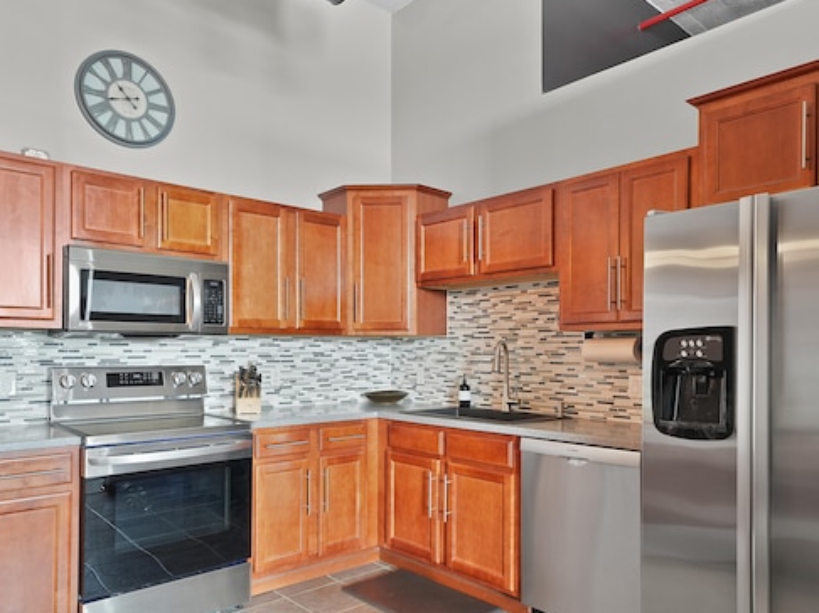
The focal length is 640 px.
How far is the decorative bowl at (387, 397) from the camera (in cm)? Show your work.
Endpoints: (361, 395), (408, 395)
Real size ≈ 29.8 cm
Apparent size = 408 - 361 = 47 px
Depth = focal length · real size / apparent size = 640 · 29.8 / 47 = 405.8 cm
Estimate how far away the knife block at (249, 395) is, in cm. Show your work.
Endpoints: (248, 377), (248, 416)
Real size ≈ 22.5 cm
Apparent size = 416 - 377 = 39 px
Depth = focal length · real size / apparent size = 640 · 22.5 / 39 = 369.2 cm
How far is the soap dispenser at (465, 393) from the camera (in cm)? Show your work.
Endpoints: (464, 375), (464, 408)
Real size ≈ 20.5 cm
Apparent size = 408 - 375 = 33 px
Depth = focal length · real size / apparent size = 640 · 20.5 / 33 = 397.6 cm
